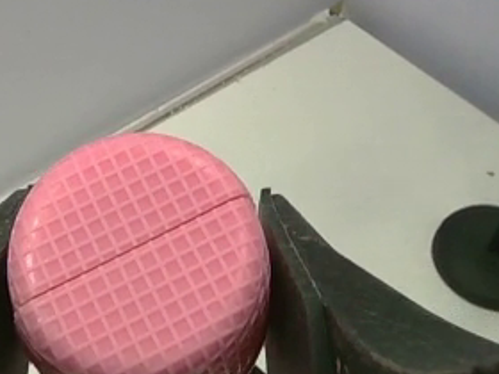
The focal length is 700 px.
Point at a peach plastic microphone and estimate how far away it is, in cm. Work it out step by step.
Location: (138, 266)
Edge pixels: (14, 307), (267, 256)
Apparent span = √((267 - 14)² + (307 - 256)²) = 258 px
Real span ≈ 4.1 cm
Distance = focal length × real span / apparent span = 700 × 4.1 / 258 = 11.1 cm
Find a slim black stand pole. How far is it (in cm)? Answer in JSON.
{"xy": [494, 257], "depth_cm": 63.7}
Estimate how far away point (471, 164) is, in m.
0.729
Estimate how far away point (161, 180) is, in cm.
12.0
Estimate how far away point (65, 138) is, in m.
0.758
